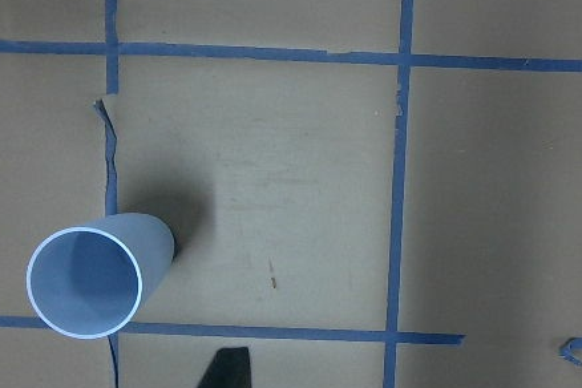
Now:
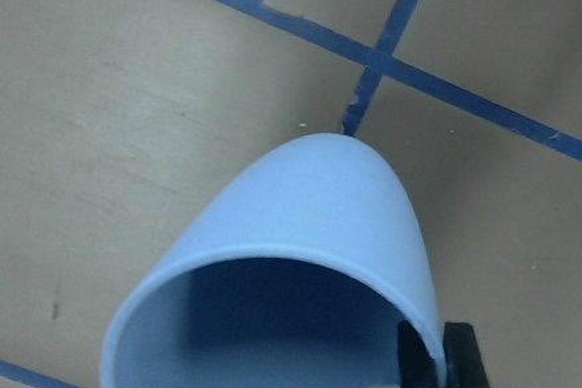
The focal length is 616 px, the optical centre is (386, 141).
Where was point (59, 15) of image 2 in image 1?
[221, 103]
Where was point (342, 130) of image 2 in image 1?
[399, 108]
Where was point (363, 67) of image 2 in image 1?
[396, 66]
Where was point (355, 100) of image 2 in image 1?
[399, 87]
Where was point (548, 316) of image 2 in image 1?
[574, 177]
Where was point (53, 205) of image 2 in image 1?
[251, 215]
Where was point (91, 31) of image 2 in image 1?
[240, 105]
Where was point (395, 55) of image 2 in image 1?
[412, 52]
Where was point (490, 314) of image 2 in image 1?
[536, 189]
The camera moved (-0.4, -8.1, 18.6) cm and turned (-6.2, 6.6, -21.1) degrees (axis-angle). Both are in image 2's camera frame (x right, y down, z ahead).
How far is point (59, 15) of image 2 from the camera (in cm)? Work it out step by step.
In image 1: (221, 103)
Lens distortion: small
With the camera's turn undone = (221, 103) rotated by (6.2, -6.6, 21.1) degrees = (179, -40)
Disparity in x = 179 - 59 = 120 px
Pixels from centre = 179 - 386 = -207 px
Depth = (focal length * move right - pixels from centre * move ahead) / disparity = (616 * (-0.4) - (-207) * 18.6) / 120 = (-246.4 - (-3850.2)) / 120 = 3603.8 / 120 = 30.0 cm
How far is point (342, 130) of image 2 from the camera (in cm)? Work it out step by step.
In image 1: (399, 108)
Lens distortion: small
With the camera's turn undone = (399, 108) rotated by (6.2, -6.6, 21.1) degrees = (353, 36)
Disparity in y = 36 - 130 = -94 px
Pixels from centre = 36 - 141 = -105 px
Depth = (focal length * move down - pixels from centre * move ahead) / disparity = (616 * (-8.1) - (-105) * 18.6) / (-94) = (-4989.6 - (-1953)) / (-94) = -3036.6 / (-94) = 32.3 cm
